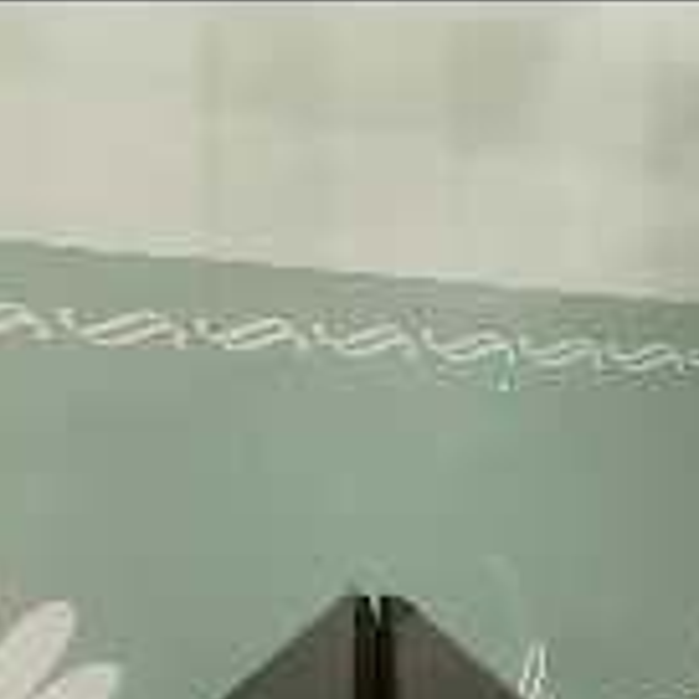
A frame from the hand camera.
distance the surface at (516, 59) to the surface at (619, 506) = 14.3 cm
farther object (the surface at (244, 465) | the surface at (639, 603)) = the surface at (639, 603)
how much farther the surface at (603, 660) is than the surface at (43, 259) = 7.5 cm
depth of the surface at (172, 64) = 32.6 cm
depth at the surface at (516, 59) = 38.3 cm
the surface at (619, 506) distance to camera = 39.1 cm
